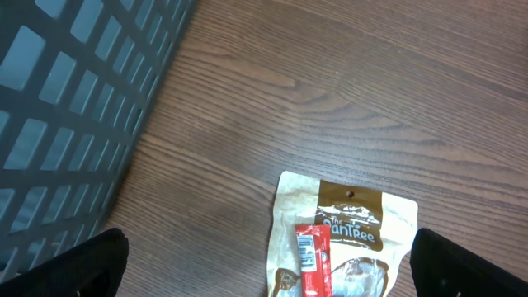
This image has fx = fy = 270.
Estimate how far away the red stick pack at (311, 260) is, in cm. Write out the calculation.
Real size ≈ 2.7 cm
Endpoints: (301, 261), (329, 260)
Size in the image = √((329 - 301)² + (261 - 260)²) = 28 px
Distance = focal length × real size / size in the image = 270 × 2.7 / 28 = 26.0 cm
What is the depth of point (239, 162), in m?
0.297
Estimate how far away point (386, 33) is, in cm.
32.2
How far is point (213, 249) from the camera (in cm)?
28.5
